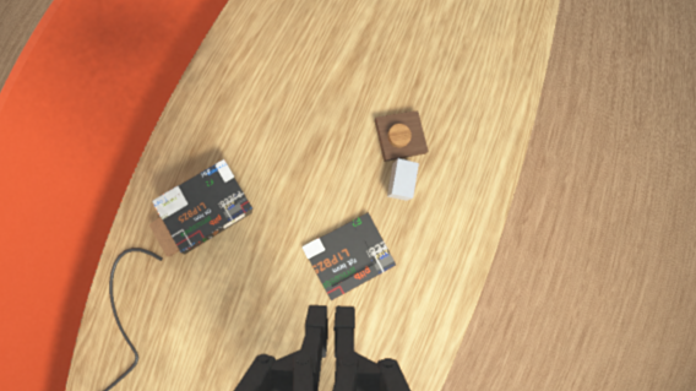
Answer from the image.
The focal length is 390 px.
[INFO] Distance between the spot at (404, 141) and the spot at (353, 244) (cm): 16.1 cm
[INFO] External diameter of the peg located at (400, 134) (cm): 3.2 cm
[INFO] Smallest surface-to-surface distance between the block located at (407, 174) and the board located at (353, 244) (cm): 3.6 cm
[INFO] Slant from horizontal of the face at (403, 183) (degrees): 0 degrees
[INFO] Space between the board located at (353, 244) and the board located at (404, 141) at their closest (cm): 7.7 cm
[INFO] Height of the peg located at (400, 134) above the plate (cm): 1.1 cm
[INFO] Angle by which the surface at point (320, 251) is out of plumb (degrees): 90 degrees
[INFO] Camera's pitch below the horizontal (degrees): 81 degrees
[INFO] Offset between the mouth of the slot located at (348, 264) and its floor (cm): 0.5 cm
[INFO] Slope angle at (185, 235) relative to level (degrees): 12 degrees
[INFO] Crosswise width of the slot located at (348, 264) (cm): 3.5 cm
